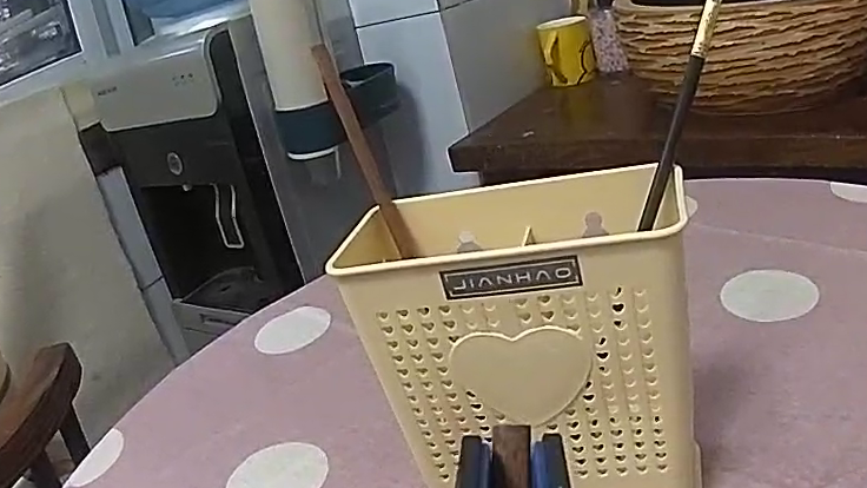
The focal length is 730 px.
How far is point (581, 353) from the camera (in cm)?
28.1
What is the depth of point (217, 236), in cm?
106.4
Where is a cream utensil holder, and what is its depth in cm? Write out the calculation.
Position in the image: (517, 367)
Opposite edges: (371, 363), (687, 345)
Size in pixels = sqrt((687 - 371)^2 + (363 - 345)^2) = 317 px
Actual size ≈ 13.1 cm
Depth = focal length * actual size / size in pixels = 730 * 13.1 / 317 = 30.2 cm
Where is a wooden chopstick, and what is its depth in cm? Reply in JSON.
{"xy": [361, 155], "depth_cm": 32.8}
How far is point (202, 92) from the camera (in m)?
0.842
